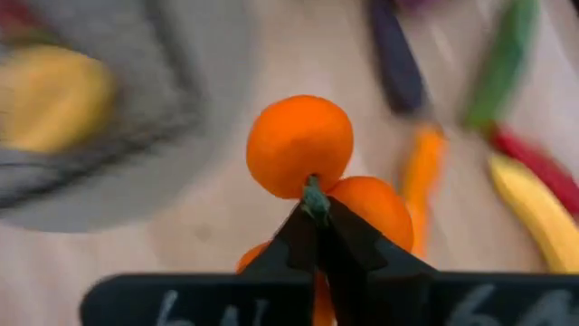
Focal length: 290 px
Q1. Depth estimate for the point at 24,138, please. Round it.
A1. about 25 cm

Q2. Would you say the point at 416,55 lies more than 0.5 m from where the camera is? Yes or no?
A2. no

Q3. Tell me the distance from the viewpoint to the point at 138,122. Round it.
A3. about 31 cm

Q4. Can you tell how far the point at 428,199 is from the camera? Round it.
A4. about 30 cm

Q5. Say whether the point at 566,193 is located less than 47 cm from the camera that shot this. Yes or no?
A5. yes

